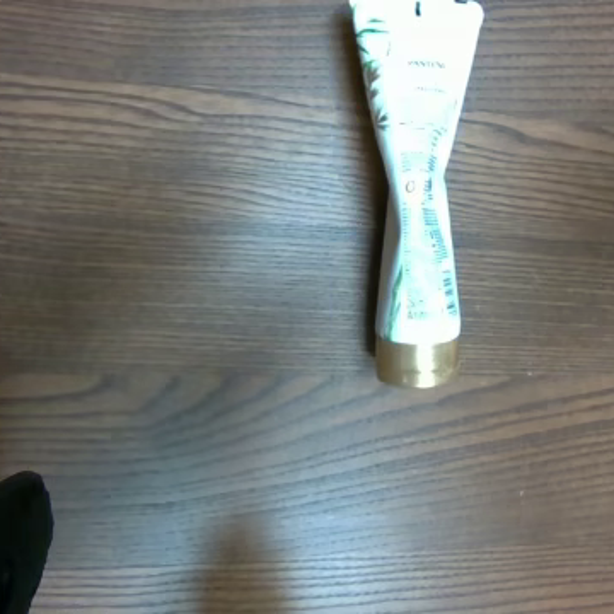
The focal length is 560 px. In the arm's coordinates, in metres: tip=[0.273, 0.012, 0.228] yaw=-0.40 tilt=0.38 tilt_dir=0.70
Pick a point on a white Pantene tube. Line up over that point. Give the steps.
White Pantene tube: at (415, 34)
Spot straight below the gripper: (257, 317)
Error right in the image ≈ 0.080 m
Error up in the image ≈ 0.151 m
Image right, in the arm's axes = (cos(yaw), sin(yaw)) = (cos(-0.40), sin(-0.40)) = (0.921, -0.389)
Image up, in the arm's axes = (-sin(yaw), cos(yaw)) = (0.389, 0.921)
Move = error right × image right + error up × image up = 0.080 × (0.921, -0.389) + 0.151 × (0.389, 0.921) = (0.132, 0.108) m
New position = tip + move = (0.273, 0.012) + (0.132, 0.108) = (0.405, 0.120) m
Distance to move = √(0.132² + 0.108²) = 0.171 m
Lined up to begin with (within 0.02 m)? 0.171 ≥ 0.02, so no
